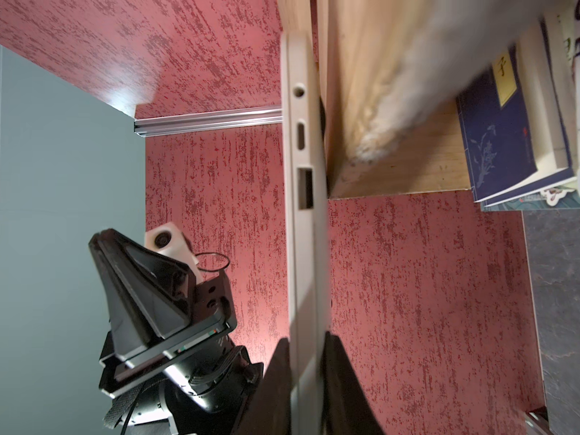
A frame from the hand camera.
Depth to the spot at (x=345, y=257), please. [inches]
24.6 in
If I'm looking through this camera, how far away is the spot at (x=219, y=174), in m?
0.701 m
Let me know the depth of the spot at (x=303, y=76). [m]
0.083 m
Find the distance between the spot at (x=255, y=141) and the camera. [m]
0.691 m
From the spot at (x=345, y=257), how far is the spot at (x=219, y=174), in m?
0.407 m
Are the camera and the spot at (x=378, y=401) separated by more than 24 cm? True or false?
true
